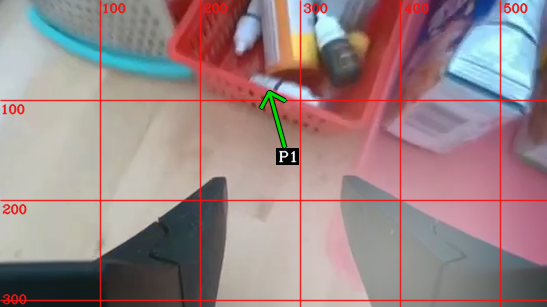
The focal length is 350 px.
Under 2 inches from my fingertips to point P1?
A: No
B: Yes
A
